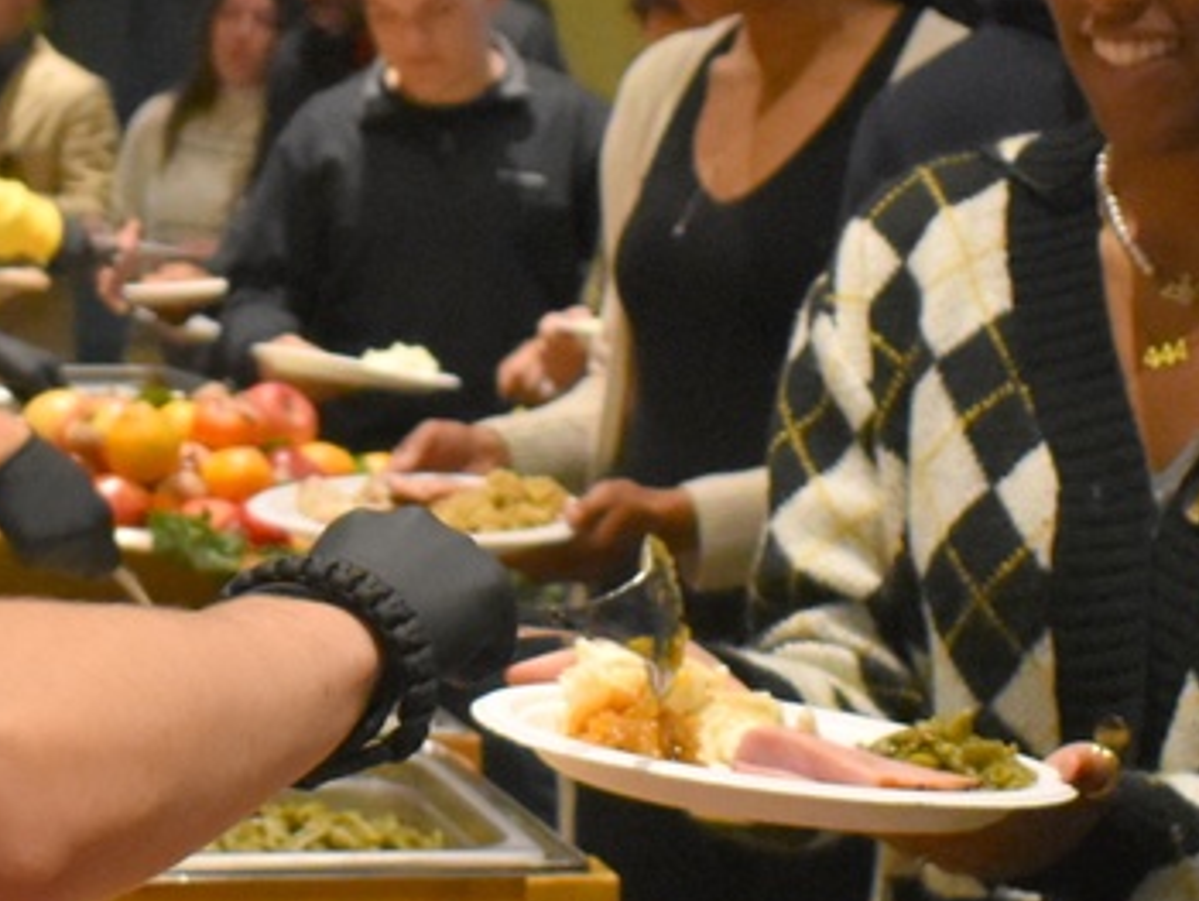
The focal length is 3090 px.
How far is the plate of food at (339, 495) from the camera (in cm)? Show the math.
Opposite edges: (246, 511), (568, 511)
Physical size ≈ 34.1 cm
Apparent size = 568 - 246 = 322 px
Distance = focal length · physical size / apparent size = 3090 · 34.1 / 322 = 327.2 cm
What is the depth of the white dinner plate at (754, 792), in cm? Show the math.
Opposite edges: (483, 731), (1067, 788)
Physical size ≈ 31.9 cm
Apparent size = √((1067 - 483)² + (788 - 731)²) = 587 px
Distance = focal length · physical size / apparent size = 3090 · 31.9 / 587 = 167.9 cm
